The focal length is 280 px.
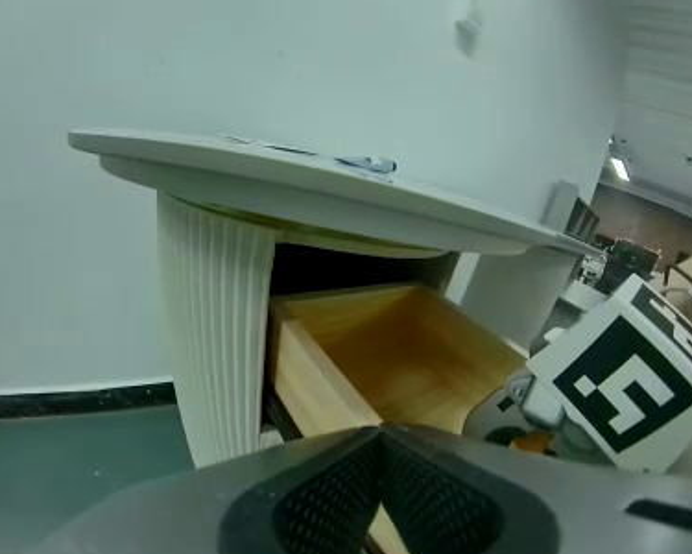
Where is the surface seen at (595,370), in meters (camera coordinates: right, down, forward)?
(0.114, 0.043, 0.096)

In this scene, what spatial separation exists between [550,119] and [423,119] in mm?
909

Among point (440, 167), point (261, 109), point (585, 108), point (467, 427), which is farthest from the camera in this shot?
point (585, 108)

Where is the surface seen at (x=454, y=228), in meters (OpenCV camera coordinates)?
(0.050, -0.023, 0.121)

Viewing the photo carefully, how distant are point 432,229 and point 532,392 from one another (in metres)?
0.108

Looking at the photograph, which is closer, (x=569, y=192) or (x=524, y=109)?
(x=524, y=109)

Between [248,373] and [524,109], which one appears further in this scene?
[524,109]

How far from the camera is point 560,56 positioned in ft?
3.061

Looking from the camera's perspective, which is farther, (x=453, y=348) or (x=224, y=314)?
(x=453, y=348)

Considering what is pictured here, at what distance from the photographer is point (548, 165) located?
49.40 inches

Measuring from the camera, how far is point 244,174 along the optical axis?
0.092 meters

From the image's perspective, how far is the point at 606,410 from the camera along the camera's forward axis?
90 millimetres

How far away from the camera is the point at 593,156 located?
152.9cm

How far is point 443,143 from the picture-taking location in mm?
861

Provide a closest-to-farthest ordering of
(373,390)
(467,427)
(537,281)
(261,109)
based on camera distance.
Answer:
1. (467,427)
2. (373,390)
3. (261,109)
4. (537,281)

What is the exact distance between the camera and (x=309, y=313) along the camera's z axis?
282mm

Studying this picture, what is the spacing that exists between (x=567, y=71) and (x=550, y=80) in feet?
0.705

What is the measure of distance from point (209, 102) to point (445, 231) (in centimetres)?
63.3

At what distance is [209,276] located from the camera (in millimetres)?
219

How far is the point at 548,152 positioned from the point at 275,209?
1.681 m

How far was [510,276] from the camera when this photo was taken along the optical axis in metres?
0.730

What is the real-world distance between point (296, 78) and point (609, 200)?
278.64 inches

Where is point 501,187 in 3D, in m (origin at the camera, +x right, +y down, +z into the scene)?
(0.690, -0.412, 1.115)
